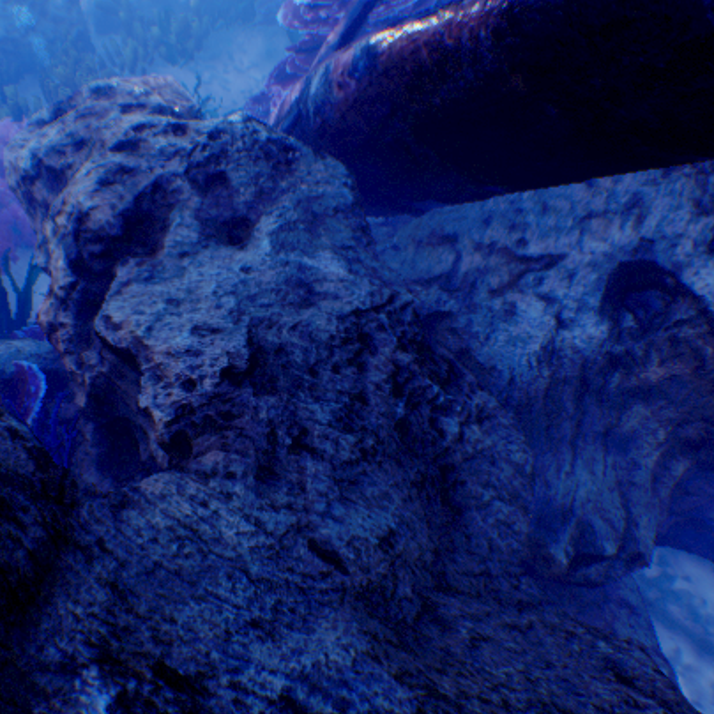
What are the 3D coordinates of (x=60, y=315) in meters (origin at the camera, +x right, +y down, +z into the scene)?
(-1.82, -0.25, 3.26)

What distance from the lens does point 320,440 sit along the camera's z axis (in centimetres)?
266

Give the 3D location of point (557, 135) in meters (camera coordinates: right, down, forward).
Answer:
(0.81, -0.92, 2.53)

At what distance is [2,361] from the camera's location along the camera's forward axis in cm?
408

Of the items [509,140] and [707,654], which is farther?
[707,654]

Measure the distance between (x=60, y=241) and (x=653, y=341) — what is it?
12.3 ft

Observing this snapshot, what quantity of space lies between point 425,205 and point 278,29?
863cm

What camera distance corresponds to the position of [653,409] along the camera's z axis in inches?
160

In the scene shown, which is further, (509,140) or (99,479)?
(99,479)

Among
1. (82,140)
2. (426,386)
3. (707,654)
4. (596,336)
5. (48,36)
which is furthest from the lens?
(48,36)

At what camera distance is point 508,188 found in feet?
11.4

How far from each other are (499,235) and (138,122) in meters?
2.65

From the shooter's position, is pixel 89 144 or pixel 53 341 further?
pixel 89 144

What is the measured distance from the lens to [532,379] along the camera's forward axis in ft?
12.7

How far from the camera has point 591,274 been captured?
13.0ft

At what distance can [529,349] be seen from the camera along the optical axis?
153 inches

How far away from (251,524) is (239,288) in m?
1.33

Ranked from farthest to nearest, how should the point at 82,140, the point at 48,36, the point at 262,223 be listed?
1. the point at 48,36
2. the point at 82,140
3. the point at 262,223

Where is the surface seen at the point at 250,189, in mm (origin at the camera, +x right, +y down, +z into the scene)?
(-696, -1059, 3575)

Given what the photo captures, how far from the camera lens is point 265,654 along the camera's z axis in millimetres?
1821

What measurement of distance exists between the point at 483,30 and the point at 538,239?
1980 millimetres

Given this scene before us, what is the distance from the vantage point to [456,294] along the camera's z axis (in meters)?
4.16

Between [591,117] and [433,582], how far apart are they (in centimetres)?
200
